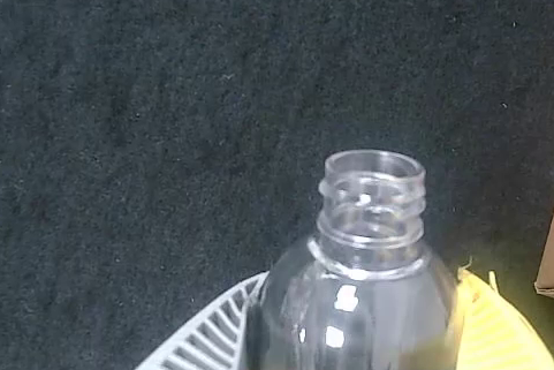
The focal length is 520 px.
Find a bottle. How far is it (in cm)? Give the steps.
Location: (357, 301)
Edges: (262, 325), (458, 325)
Size in pixels = 458 - 262 = 196 px
True size ≈ 4.1 cm
Distance = focal length · true size / size in pixels = 520 · 4.1 / 196 = 10.9 cm
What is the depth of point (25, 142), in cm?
19.7
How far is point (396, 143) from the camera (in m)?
0.201
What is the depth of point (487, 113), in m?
0.204
